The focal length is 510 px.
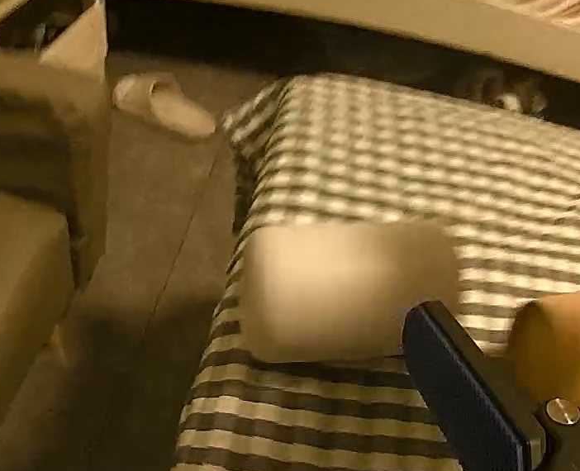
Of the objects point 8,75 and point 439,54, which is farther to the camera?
point 439,54

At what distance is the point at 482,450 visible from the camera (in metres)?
0.08

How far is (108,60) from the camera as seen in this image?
1280 mm

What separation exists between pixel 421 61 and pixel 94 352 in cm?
121.8

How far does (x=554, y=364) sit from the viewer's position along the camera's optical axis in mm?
218

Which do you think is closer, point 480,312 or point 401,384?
point 401,384

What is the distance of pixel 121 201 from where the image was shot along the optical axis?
98.1 cm

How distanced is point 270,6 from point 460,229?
938 millimetres

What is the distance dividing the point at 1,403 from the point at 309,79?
48.3cm

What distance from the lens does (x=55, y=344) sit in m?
0.72

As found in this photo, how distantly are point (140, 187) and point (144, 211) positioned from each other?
0.07m

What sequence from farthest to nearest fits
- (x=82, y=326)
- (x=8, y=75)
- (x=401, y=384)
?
(x=82, y=326) → (x=8, y=75) → (x=401, y=384)

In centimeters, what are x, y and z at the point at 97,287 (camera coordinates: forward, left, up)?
(84.5, 33.3, -9.7)

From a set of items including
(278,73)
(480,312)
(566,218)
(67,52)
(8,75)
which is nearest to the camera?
(480,312)

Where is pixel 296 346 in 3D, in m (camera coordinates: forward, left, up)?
(0.231, -0.004, -0.051)

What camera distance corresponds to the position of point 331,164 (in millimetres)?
367

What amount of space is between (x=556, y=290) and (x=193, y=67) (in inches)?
47.59

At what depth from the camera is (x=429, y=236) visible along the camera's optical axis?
245 mm

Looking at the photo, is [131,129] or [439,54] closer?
[131,129]

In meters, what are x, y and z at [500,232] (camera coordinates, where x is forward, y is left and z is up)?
(0.353, -0.155, -0.002)

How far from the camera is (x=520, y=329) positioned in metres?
0.26

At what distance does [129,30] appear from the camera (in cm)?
137.2

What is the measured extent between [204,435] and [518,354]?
0.17m
